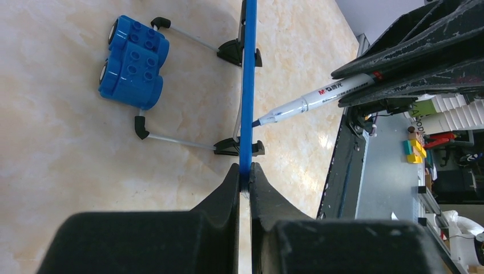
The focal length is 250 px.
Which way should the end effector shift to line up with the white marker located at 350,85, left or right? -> right
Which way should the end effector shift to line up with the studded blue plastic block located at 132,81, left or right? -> left
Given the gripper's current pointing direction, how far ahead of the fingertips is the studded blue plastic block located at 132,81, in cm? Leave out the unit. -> 11.0
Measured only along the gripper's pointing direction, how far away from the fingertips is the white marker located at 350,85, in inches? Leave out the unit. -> 1.3
